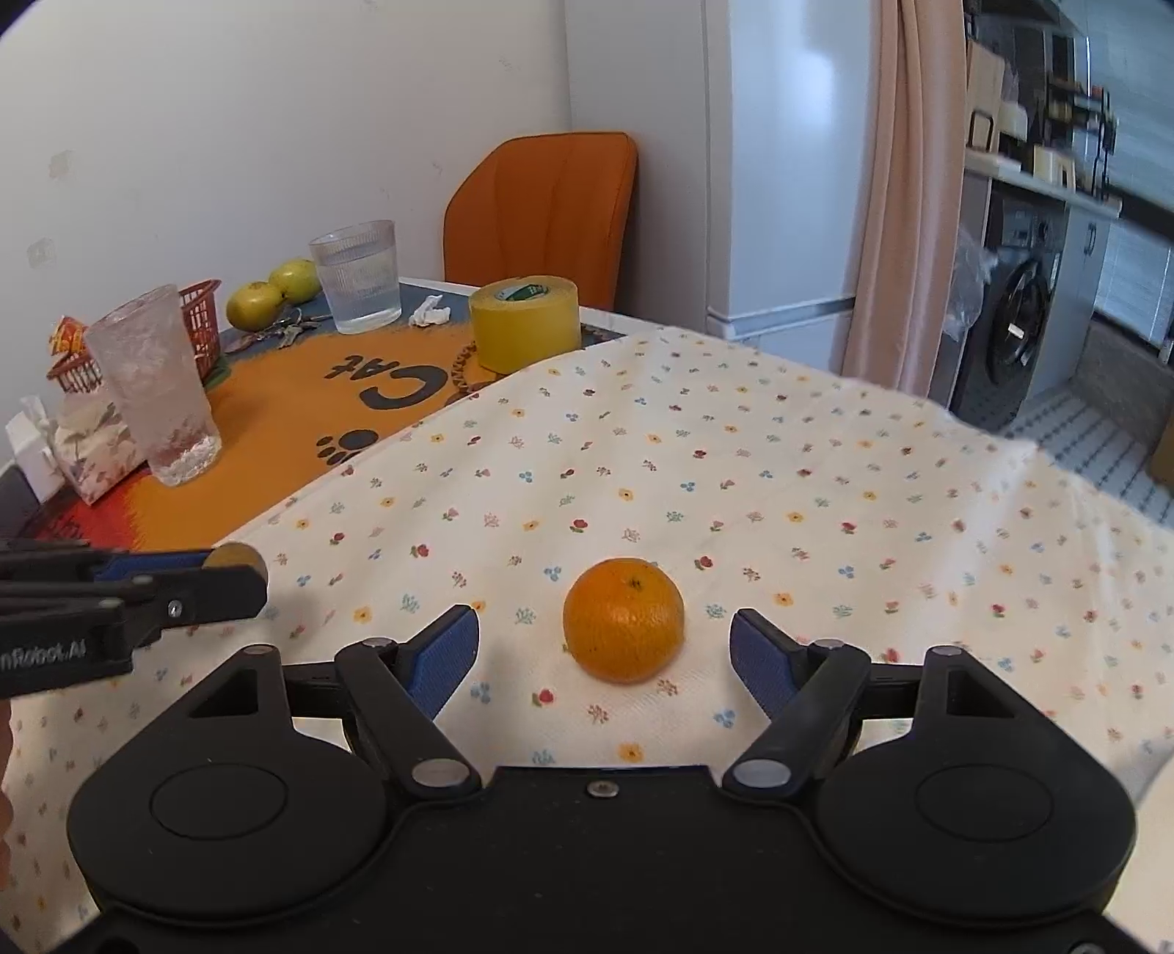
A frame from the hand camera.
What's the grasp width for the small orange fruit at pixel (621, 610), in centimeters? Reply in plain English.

A gripper closing on the small orange fruit at pixel (621, 610) needs an opening of about 4 cm.

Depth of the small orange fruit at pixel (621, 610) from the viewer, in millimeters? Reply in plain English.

Seen from the camera, the small orange fruit at pixel (621, 610) lies at a depth of 171 mm.

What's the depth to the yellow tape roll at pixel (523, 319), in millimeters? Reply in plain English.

In this image, the depth of the yellow tape roll at pixel (523, 319) is roughly 356 mm.

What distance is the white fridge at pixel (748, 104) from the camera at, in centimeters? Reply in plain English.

Seen from the camera, the white fridge at pixel (748, 104) lies at a depth of 63 cm.

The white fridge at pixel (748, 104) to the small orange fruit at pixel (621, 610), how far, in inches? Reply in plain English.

The vector from the white fridge at pixel (748, 104) to the small orange fruit at pixel (621, 610) has a length of 30 in.

